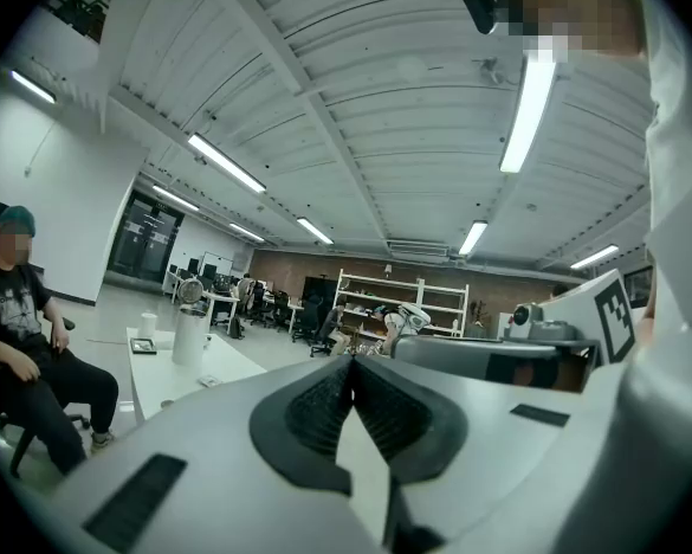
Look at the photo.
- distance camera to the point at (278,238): 19ft
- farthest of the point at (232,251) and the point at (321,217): The point at (232,251)
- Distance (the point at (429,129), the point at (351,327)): 13ft
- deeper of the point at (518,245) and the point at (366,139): The point at (518,245)
